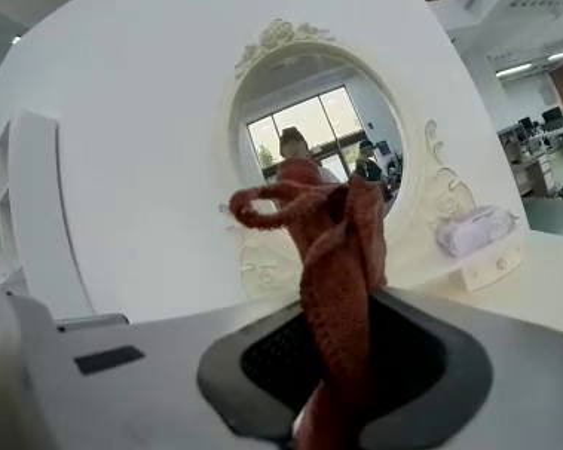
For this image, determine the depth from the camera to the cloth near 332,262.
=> 0.095 m.
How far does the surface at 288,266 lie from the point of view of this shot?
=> 0.571 m.
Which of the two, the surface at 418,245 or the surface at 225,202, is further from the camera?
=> The surface at 225,202.
